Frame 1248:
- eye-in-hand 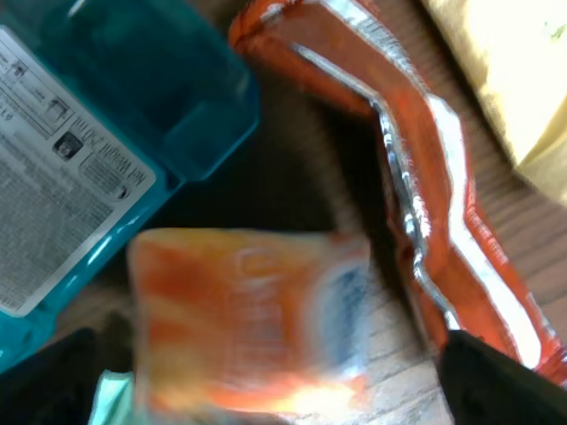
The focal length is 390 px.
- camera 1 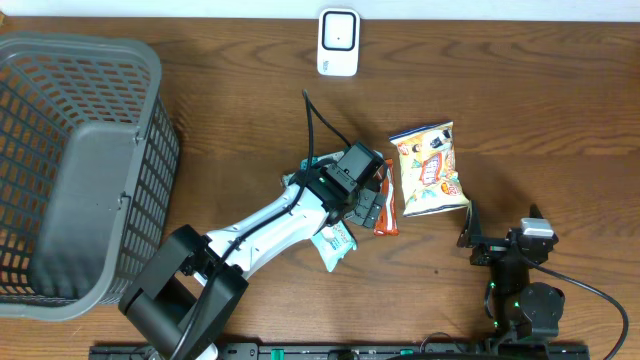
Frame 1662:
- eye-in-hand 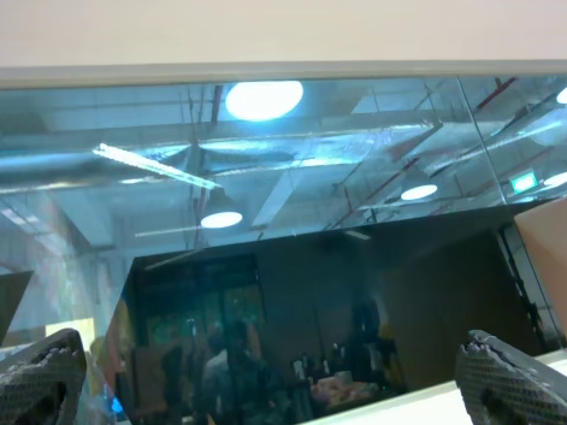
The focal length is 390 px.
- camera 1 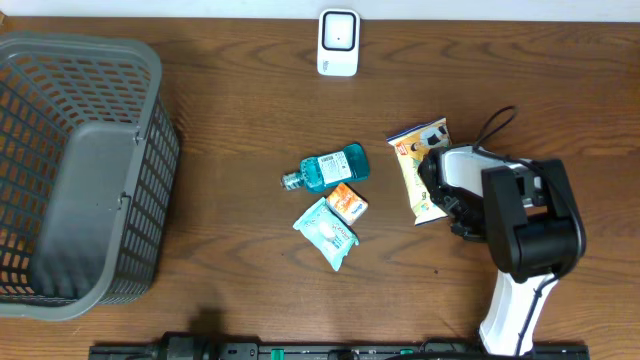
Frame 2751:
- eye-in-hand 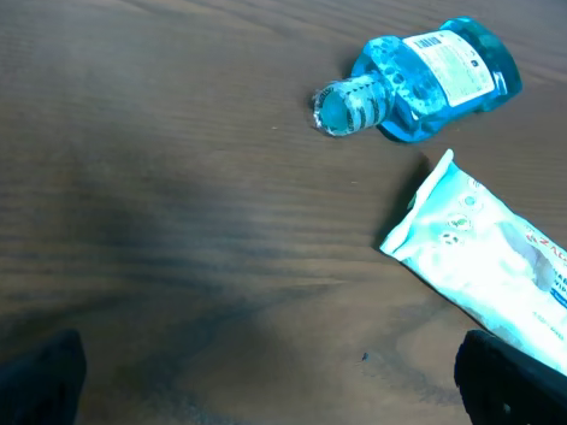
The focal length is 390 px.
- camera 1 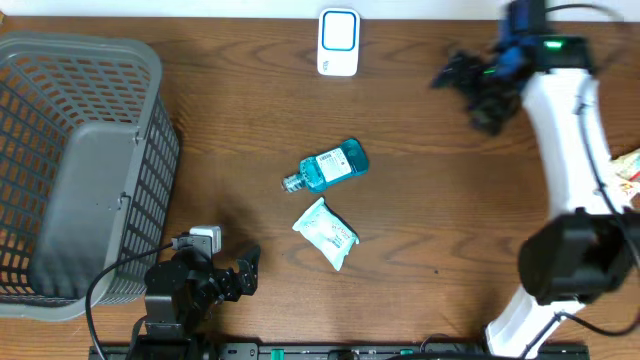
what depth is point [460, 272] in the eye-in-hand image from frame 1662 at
1.125 m from the camera.
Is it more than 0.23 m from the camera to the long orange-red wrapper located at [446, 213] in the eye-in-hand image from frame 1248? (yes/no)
no
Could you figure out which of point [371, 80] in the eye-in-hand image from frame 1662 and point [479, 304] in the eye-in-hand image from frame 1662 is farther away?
Point [371, 80] in the eye-in-hand image from frame 1662 sits farther back.
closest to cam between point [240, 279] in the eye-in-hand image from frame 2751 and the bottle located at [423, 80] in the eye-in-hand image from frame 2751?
Should be point [240, 279] in the eye-in-hand image from frame 2751.
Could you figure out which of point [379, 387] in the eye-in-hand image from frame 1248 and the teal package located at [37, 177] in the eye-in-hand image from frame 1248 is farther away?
Point [379, 387] in the eye-in-hand image from frame 1248 is the farther one.
